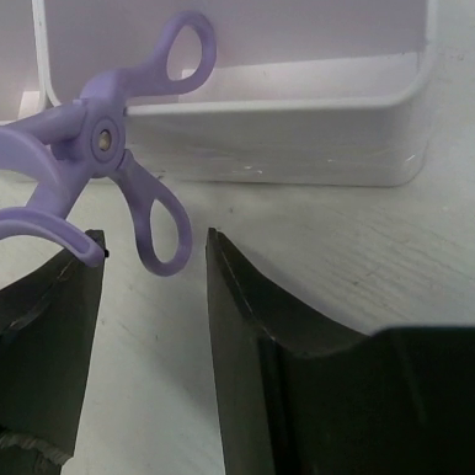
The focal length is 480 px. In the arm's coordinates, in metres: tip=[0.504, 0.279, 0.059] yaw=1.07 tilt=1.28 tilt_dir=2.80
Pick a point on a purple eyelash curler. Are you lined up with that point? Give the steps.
Purple eyelash curler: at (68, 145)
Going straight down, the gripper lands at: (153, 244)
Gap right in the picture ≈ 0.006 m (as if seen from straight overhead; perspective puts the point's pixel left of the landing spot)
Gap up in the picture ≈ 0.011 m
Picture right, in the arm's axes = (cos(yaw), sin(yaw)) = (cos(1.07), sin(1.07)) = (0.480, 0.877)
Picture up, in the arm's axes = (-sin(yaw), cos(yaw)) = (-0.877, 0.480)
Move = gap right * picture right + gap up * picture up = 0.006 * (0.480, 0.877) + 0.011 * (-0.877, 0.480) = (-0.007, 0.011) m
New position = tip + move = (0.504, 0.279) + (-0.007, 0.011) = (0.497, 0.290) m
Distance to move = sqrt((-0.007)^2 + 0.011^2) = 0.013 m
Lined up (within 0.02 m)? 0.013 < 0.02, so yes
